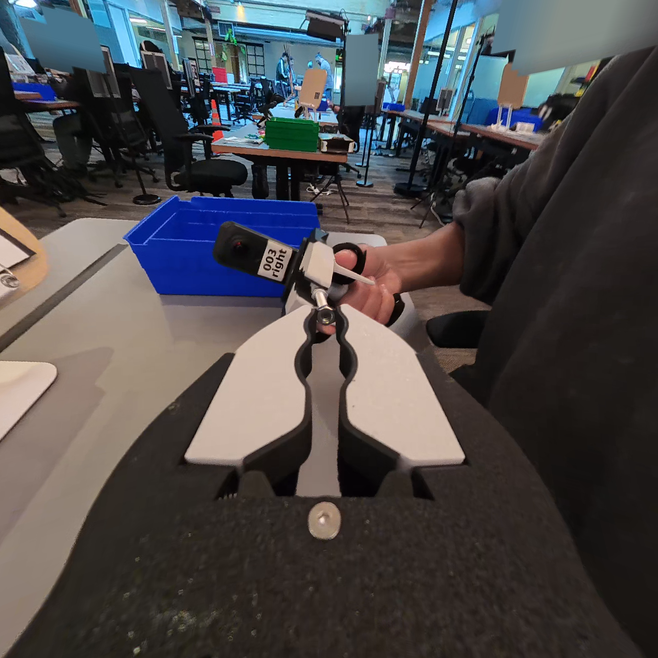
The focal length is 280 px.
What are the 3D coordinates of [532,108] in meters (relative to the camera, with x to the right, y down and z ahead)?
(1.784, -1.932, 2.422)

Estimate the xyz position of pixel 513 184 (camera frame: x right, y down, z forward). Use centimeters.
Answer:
(23.7, -18.6, 35.5)

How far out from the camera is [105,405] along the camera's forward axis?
30.8 cm

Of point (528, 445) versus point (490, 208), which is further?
point (490, 208)

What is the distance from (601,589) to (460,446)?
0.917 feet

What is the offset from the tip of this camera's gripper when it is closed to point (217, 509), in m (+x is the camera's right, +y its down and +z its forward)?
(-0.019, 0.043, -0.093)

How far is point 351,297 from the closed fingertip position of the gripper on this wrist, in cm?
11.4

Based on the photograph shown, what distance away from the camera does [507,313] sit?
334mm

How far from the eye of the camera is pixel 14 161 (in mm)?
2050

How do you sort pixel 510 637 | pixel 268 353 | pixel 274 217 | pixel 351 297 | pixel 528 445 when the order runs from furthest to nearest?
pixel 274 217 > pixel 528 445 > pixel 351 297 > pixel 268 353 > pixel 510 637

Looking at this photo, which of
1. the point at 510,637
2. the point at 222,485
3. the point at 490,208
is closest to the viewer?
the point at 510,637

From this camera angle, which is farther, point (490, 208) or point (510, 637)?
point (490, 208)

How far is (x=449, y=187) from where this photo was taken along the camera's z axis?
3408 mm

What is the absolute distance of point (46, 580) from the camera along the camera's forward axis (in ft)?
0.660

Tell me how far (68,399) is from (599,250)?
55.4 centimetres

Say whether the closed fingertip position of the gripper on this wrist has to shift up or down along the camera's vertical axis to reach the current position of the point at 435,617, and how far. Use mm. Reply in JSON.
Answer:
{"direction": "down", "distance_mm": 50}

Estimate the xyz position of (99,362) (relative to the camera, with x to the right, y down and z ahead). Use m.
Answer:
(-0.292, 0.043, 0.352)

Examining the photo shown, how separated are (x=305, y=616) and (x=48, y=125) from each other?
660.6 centimetres

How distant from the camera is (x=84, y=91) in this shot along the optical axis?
2.424 metres

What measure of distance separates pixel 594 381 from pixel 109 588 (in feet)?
1.033

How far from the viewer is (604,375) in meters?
0.223

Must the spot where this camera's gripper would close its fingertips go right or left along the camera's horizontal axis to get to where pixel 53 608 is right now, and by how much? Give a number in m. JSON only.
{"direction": "left", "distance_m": 0.041}

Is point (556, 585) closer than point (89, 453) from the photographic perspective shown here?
Yes

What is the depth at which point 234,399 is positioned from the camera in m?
0.078

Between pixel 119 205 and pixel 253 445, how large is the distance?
11.316 feet

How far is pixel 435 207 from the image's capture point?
3.203 meters

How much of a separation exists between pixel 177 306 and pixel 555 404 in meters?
0.508
